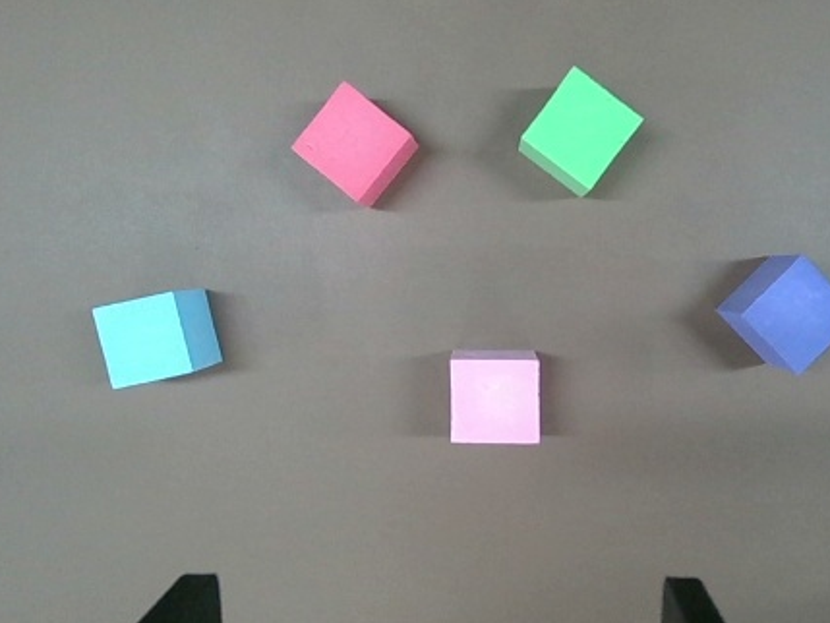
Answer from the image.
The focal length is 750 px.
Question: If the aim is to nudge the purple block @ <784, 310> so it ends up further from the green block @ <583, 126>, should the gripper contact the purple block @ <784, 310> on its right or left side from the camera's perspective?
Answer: left

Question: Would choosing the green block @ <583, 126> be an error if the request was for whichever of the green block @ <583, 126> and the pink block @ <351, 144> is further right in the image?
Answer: no

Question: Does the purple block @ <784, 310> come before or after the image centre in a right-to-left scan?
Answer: before

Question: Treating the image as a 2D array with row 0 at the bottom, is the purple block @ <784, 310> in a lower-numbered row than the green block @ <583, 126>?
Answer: yes

